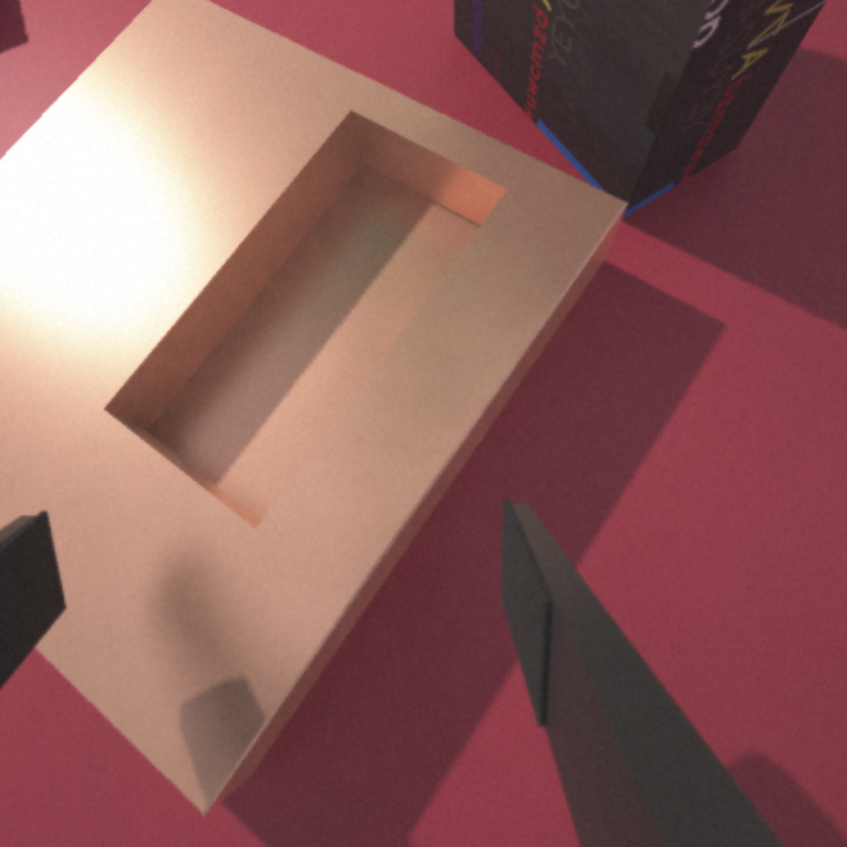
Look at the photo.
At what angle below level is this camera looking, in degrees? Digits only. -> 75
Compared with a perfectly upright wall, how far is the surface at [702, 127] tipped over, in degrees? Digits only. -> 0
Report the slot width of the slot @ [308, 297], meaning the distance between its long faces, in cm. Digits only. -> 3.9
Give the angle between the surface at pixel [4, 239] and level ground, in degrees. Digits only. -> 0
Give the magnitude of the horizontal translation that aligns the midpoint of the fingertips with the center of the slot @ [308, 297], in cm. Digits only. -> 5.0
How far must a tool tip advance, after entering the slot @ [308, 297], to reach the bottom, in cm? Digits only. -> 1.8
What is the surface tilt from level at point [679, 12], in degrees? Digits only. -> 90
